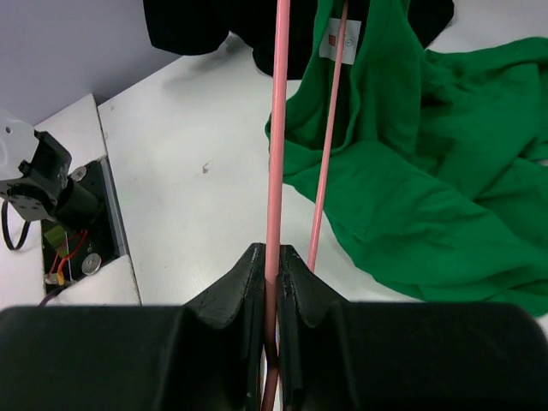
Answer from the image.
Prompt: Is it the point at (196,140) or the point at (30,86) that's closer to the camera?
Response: Closer: the point at (196,140)

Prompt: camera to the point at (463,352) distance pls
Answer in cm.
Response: 3 cm.

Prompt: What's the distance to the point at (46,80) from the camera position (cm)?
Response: Around 61 cm.

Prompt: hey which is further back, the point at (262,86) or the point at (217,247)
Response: The point at (262,86) is the farther one.

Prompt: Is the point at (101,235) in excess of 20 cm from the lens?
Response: yes

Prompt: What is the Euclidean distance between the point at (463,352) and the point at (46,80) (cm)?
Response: Close to 76 cm.

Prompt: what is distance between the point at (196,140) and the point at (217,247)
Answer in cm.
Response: roughly 19 cm

